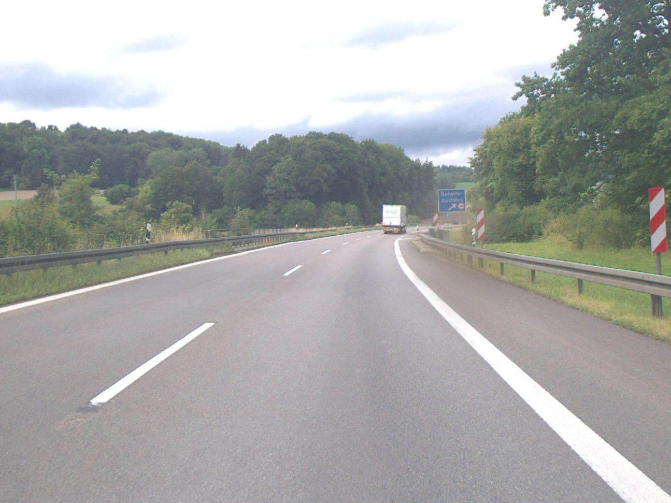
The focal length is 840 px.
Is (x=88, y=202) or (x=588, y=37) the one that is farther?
(x=88, y=202)

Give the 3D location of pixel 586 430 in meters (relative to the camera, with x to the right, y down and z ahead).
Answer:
(1.89, 1.28, 6.30)

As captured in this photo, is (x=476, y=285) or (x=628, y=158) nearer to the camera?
(x=476, y=285)

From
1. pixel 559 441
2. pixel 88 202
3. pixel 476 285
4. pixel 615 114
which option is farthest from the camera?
pixel 88 202

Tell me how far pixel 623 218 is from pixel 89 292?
2498 centimetres

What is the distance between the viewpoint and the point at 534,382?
327 inches

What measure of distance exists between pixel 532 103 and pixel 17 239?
65.7 ft

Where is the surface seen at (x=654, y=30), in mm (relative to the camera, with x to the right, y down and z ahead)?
(11655, -7683, 30045)

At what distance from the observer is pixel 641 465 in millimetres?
5427

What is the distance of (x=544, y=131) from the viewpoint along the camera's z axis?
3114cm

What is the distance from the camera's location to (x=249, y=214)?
223 ft

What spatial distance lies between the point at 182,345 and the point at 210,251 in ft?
93.8

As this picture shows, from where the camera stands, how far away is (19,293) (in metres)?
16.4

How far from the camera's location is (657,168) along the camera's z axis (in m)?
27.5

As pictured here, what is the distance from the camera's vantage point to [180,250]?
35.3 m

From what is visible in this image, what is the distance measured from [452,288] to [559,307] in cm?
508

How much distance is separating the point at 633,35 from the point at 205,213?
41099 mm

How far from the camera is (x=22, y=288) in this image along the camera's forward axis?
54.4 feet

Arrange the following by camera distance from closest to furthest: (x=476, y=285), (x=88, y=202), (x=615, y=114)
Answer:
1. (x=476, y=285)
2. (x=615, y=114)
3. (x=88, y=202)

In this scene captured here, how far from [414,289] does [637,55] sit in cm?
1463

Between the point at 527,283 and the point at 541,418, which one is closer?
the point at 541,418

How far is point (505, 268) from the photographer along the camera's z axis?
2736cm

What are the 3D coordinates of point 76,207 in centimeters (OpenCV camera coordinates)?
(-1320, -215, 4304)
